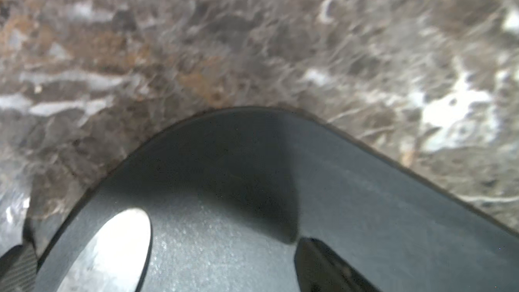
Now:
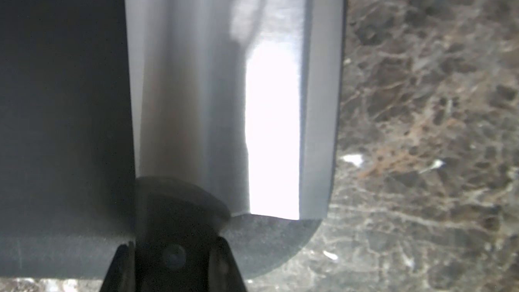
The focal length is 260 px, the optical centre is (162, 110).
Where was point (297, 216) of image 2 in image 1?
out of view
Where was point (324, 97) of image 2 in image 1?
out of view
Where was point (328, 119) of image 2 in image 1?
out of view
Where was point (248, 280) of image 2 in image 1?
out of view
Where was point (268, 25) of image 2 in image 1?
out of view
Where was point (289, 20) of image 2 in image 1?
out of view
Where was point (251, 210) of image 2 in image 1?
out of view
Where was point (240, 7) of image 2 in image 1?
out of view
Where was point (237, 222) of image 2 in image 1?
out of view
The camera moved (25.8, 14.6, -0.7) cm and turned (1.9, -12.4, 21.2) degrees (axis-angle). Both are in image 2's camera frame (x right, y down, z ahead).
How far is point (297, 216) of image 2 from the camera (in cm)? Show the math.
Match in image 1: out of view, so can't triangulate
Depth: about 10.9 cm
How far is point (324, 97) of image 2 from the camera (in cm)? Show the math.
Match in image 1: out of view, so can't triangulate
Depth: about 10.0 cm
